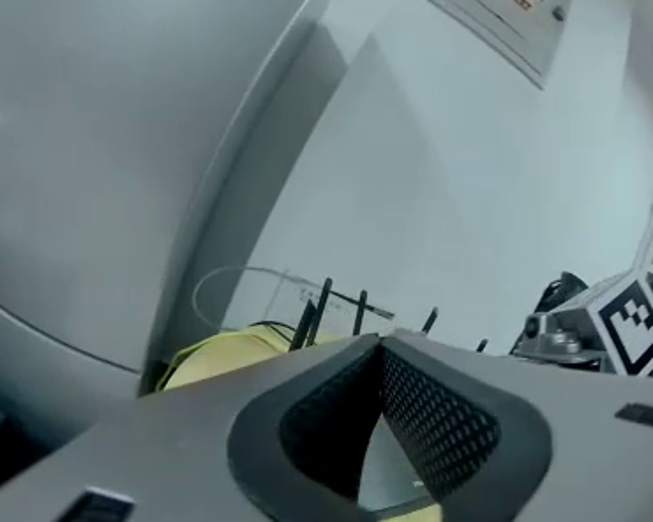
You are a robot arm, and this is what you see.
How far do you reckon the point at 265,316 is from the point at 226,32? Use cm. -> approx. 62.4 cm
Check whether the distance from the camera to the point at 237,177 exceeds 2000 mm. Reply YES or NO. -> NO
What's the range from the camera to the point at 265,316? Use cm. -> approx. 71.4 cm
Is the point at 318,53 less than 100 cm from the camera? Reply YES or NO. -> YES
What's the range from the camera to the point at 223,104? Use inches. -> approx. 10.2 in
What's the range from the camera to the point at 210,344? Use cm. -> approx. 46.8 cm
